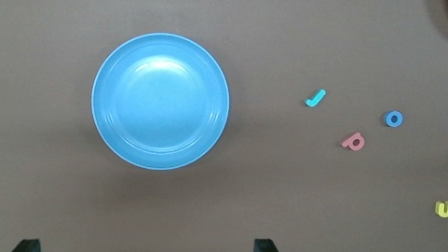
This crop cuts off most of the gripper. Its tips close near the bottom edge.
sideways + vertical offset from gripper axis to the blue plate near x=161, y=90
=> left: 5 millimetres / up: 59 millimetres
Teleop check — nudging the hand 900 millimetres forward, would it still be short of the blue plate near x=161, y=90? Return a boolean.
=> false
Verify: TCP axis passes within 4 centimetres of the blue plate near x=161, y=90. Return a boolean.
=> false
